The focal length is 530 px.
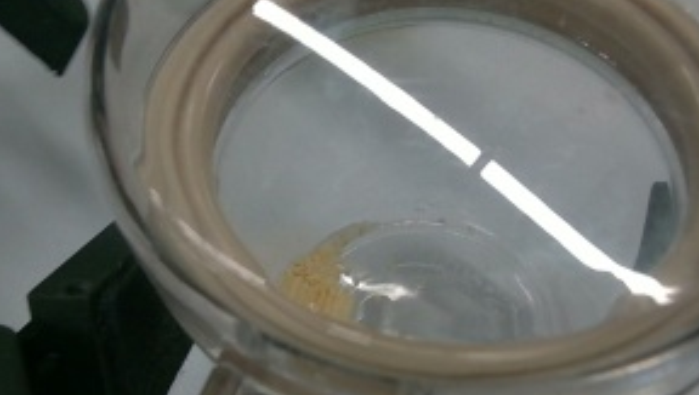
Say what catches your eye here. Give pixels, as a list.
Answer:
- jar [481,173]

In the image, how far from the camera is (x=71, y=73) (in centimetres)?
26.7

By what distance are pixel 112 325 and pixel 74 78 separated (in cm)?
23.2

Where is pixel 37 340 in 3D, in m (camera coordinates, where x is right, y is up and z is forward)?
(-0.040, -0.018, 0.071)

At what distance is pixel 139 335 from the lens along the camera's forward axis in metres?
0.078

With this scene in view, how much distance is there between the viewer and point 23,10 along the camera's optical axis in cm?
15.3

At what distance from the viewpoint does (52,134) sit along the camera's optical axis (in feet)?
0.796

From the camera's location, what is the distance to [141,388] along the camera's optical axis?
7.8 cm

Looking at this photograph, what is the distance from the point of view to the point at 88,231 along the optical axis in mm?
207

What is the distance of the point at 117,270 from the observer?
0.075 m

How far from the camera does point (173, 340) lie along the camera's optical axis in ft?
0.285

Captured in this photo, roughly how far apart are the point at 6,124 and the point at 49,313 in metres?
0.222

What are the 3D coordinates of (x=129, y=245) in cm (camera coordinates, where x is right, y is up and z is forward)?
(-3.2, -0.7, 8.0)
